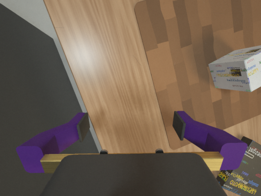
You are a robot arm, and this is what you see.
**Check which of the box at 238,70 and the spot at pixel 212,38 is farther from the camera. Tell me briefly.**
I'd go with the spot at pixel 212,38.

**Does the spot at pixel 236,184 or the spot at pixel 41,96 sit farther from the camera? Tell me briefly.**
The more distant is the spot at pixel 41,96.

**depth of the spot at pixel 10,55
Tell me briefly.**
The camera is 16.4 inches from the spot at pixel 10,55.

**Guess how far the spot at pixel 224,120 is from the lens. Tell me briefly.**
Roughly 10.6 inches from the viewpoint.

